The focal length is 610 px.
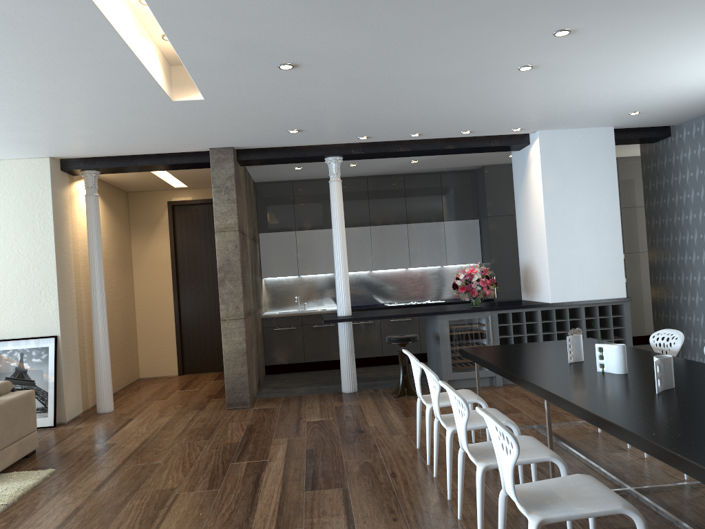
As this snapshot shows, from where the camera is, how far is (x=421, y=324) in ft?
30.9

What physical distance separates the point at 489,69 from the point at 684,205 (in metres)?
4.10

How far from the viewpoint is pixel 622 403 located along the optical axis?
2.98 m

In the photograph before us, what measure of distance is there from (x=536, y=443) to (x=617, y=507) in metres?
0.91

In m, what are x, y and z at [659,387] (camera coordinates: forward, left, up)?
(3.17, -1.59, -0.64)

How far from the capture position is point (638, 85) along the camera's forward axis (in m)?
5.62

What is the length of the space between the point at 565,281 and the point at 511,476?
202 inches

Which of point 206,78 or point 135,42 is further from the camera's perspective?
point 206,78

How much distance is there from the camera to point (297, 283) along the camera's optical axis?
10.1 meters

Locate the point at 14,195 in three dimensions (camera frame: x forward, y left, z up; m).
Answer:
(6.84, 3.79, 0.77)

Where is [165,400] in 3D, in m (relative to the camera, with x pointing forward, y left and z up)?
(7.78, 2.38, -1.73)

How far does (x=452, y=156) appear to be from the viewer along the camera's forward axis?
8565 mm

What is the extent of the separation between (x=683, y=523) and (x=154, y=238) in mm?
8416

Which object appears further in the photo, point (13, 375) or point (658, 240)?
point (658, 240)

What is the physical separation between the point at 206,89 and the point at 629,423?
3.85 m

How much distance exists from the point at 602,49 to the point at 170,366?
25.5ft

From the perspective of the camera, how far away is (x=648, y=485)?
3.84 meters

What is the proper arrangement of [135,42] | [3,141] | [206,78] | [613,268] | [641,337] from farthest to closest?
[641,337] > [613,268] > [3,141] > [206,78] > [135,42]

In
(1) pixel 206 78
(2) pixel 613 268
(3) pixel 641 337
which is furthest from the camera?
(3) pixel 641 337

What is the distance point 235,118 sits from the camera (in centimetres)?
580

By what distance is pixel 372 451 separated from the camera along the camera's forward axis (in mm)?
4965

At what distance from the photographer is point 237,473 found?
15.2 ft
